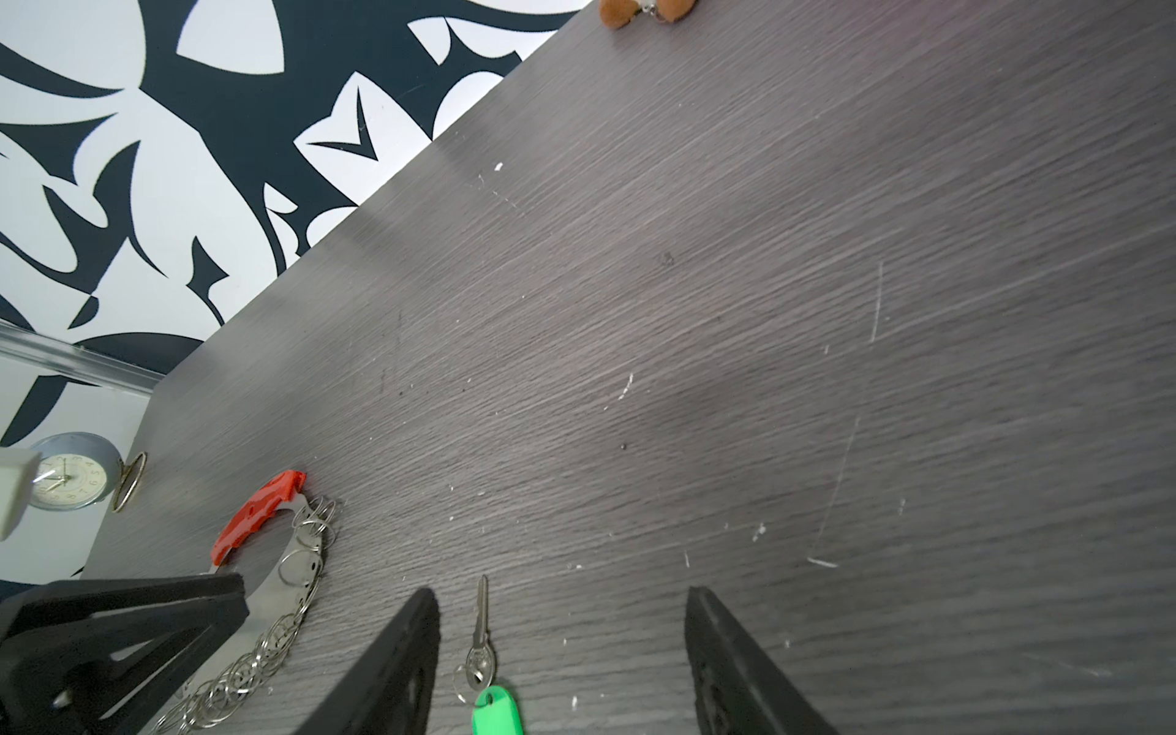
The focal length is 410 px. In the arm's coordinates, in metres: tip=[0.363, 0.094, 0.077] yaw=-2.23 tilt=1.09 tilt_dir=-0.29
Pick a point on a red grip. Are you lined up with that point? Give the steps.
Red grip: at (279, 491)
Going straight down, the gripper lands at: (666, 609)
Error right in the image ≈ -0.281 m
Error up in the image ≈ 0.076 m
Image right, in the arm's axes = (cos(yaw), sin(yaw)) = (cos(-2.23), sin(-2.23)) = (-0.612, -0.790)
Image up, in the arm's axes = (-sin(yaw), cos(yaw)) = (0.790, -0.612)
Move = error right × image right + error up × image up = -0.281 × (-0.612, -0.790) + 0.076 × (0.790, -0.612) = (0.232, 0.175) m
Goal = tip + move = (0.363, 0.094) + (0.232, 0.175) = (0.595, 0.269) m
Distance to move = √(0.232² + 0.175²) = 0.291 m
Lined up (within 0.02 m)? 0.291 ≥ 0.02, so no
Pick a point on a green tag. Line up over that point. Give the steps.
Green tag: at (496, 713)
Going straight down, the gripper lands at: (666, 609)
Error right in the image ≈ -0.070 m
Error up in the image ≈ -0.032 m
Image right, in the arm's axes = (cos(yaw), sin(yaw)) = (cos(-2.23), sin(-2.23)) = (-0.612, -0.790)
Image up, in the arm's axes = (-sin(yaw), cos(yaw)) = (0.790, -0.612)
Move = error right × image right + error up × image up = -0.070 × (-0.612, -0.790) + (-0.032) × (0.790, -0.612) = (0.018, 0.075) m
Goal = tip + move = (0.363, 0.094) + (0.018, 0.075) = (0.381, 0.169) m
Distance to move = √(0.018² + 0.075²) = 0.077 m
Lined up before moving (within 0.02 m)? 0.077 ≥ 0.02, so no
